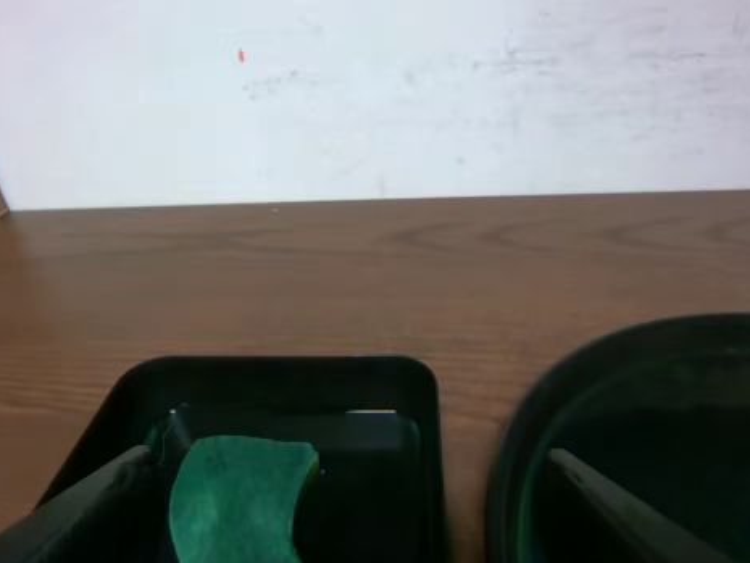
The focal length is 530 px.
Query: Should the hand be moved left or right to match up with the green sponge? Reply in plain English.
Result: Left.
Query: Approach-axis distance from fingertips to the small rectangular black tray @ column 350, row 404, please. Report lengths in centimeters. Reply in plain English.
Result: That'd be 19.2 centimeters.
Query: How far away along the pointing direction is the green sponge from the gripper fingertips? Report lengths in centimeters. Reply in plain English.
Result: Estimated 12.1 centimeters.
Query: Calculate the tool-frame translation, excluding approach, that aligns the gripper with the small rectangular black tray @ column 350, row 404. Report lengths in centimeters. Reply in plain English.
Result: Shift 0.2 centimeters right and 13.5 centimeters down.
